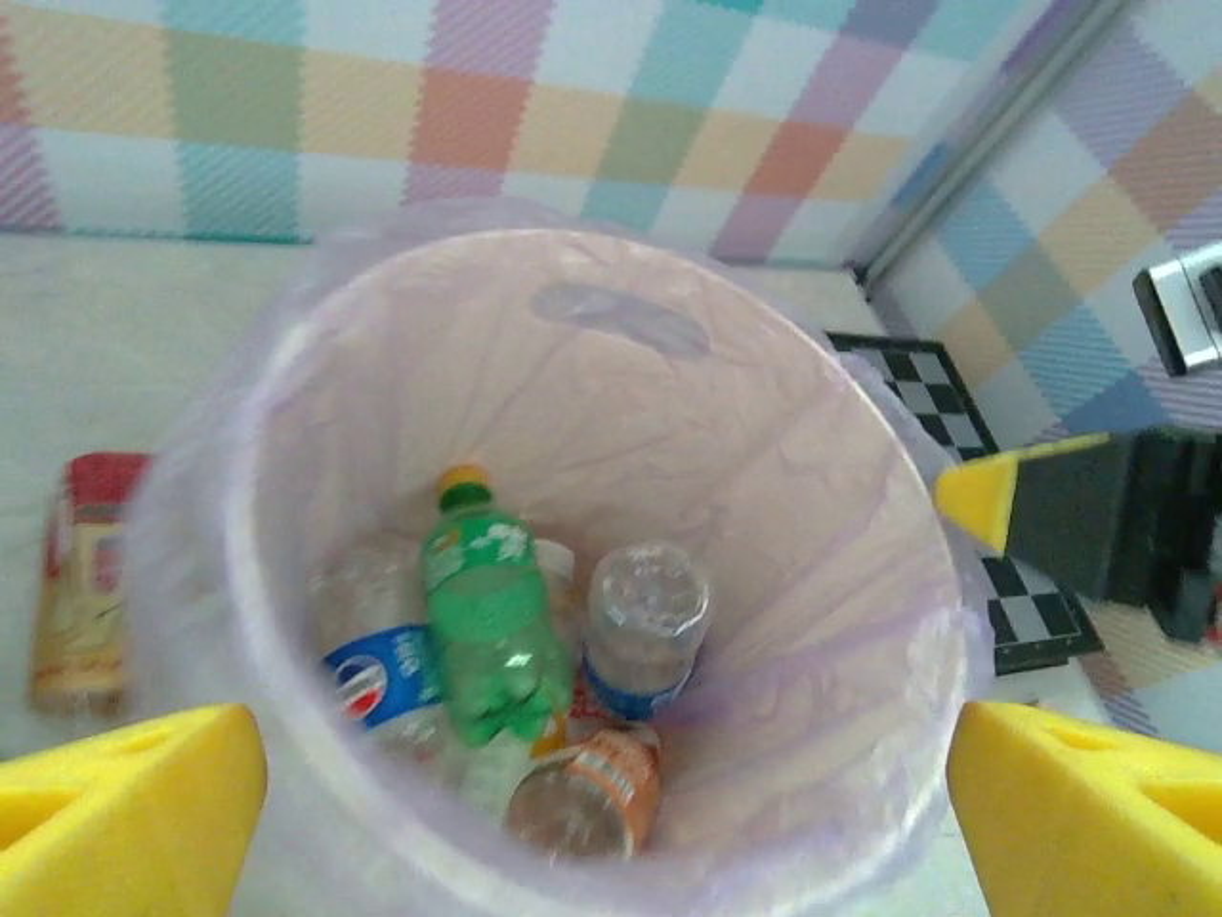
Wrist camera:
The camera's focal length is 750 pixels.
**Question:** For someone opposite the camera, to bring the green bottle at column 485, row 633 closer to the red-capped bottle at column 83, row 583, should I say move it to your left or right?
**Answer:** right

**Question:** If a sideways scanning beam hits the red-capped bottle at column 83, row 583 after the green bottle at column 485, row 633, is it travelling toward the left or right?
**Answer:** left

